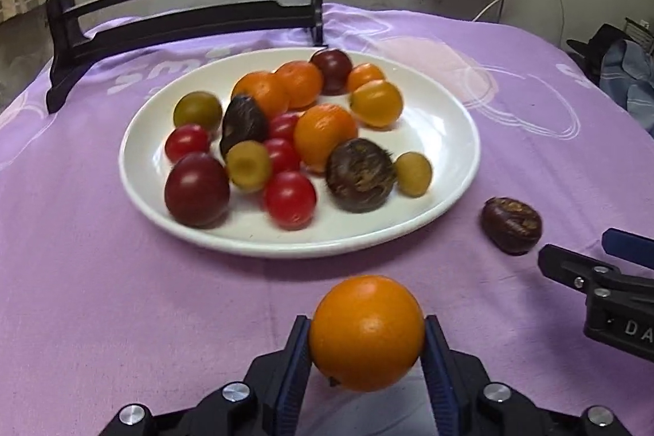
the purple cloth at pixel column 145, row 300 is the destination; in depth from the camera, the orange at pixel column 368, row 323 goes farther
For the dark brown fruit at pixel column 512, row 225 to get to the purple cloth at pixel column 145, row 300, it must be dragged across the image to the left.
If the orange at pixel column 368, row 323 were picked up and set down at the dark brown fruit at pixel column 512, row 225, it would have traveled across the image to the right.
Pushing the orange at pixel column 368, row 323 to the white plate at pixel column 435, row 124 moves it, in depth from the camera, farther
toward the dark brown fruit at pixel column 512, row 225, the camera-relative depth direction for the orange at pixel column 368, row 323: farther
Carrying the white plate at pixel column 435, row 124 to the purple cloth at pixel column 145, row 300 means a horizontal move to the left in the frame.
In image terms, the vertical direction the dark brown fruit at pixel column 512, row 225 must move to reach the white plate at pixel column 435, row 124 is up.
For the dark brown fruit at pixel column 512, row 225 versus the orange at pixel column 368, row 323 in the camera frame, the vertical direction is up.
